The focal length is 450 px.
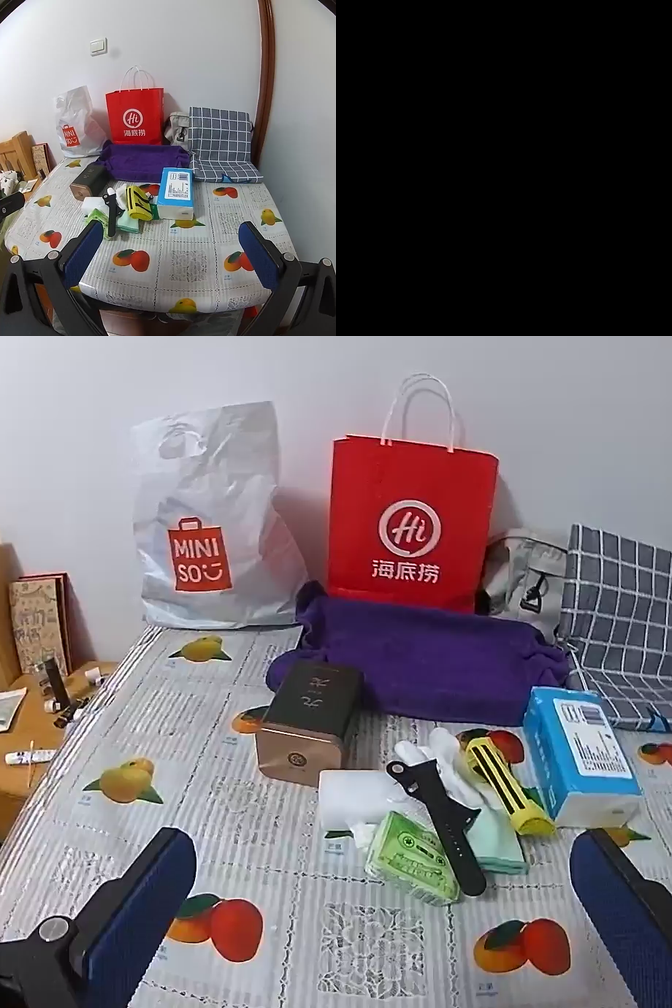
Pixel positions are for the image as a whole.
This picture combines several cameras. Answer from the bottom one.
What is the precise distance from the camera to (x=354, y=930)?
0.303 m

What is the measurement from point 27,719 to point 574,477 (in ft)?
3.603

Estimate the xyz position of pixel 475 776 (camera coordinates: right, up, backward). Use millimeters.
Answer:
(125, -95, -385)

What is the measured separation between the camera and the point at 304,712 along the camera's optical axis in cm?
41.8

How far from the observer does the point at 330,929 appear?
0.994 feet

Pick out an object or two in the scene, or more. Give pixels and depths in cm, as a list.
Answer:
- black watch strap (441, 818): 35.5 cm

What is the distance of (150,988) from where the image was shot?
248 mm

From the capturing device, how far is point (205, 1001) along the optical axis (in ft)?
0.807

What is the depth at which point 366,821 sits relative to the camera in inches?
14.39

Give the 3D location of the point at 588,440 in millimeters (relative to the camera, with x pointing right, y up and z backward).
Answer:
(413, 406, -602)

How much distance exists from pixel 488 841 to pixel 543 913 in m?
0.082

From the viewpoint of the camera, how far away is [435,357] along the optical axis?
22.26 inches

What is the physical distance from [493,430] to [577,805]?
0.583m

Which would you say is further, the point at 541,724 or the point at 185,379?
the point at 185,379

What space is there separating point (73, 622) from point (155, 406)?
0.491 meters

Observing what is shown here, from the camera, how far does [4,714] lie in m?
0.731

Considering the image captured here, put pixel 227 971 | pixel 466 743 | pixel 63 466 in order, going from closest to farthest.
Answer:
pixel 227 971 → pixel 466 743 → pixel 63 466

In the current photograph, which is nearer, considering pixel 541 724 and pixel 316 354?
pixel 541 724
